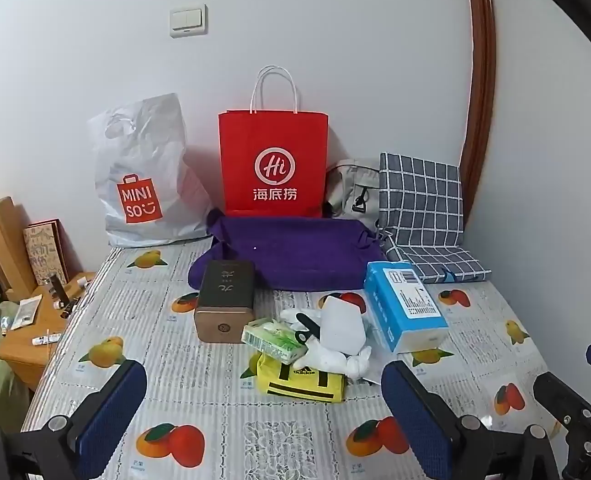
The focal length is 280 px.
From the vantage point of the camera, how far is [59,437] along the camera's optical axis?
4.0cm

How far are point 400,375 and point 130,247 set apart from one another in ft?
2.067

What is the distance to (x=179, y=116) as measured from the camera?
0.461 meters

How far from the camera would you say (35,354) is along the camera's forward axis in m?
0.430

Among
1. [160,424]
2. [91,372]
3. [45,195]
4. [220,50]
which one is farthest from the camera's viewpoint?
[45,195]

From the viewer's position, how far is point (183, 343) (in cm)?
36.4

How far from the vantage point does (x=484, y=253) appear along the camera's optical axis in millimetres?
736

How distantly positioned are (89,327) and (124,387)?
404 millimetres

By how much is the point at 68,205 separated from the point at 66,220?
54mm

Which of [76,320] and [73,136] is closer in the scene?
[76,320]

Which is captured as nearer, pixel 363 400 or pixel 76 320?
pixel 363 400

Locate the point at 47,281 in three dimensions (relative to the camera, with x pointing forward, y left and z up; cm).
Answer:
(56.8, 70.9, -9.0)

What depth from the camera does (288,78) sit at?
0.608 meters

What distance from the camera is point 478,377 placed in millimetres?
336

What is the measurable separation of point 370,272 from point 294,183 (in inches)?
10.63

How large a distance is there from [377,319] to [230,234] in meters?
0.360

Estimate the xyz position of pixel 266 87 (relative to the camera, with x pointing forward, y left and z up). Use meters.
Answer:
(0.611, 0.059, 0.375)

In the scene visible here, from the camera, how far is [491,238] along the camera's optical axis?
705 millimetres

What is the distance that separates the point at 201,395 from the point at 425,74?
893 mm

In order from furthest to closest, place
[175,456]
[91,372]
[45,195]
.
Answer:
[45,195]
[91,372]
[175,456]

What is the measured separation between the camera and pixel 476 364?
1.182 feet

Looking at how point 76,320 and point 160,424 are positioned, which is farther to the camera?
point 76,320

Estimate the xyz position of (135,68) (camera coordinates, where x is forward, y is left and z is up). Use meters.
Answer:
(0.518, 0.371, 0.446)
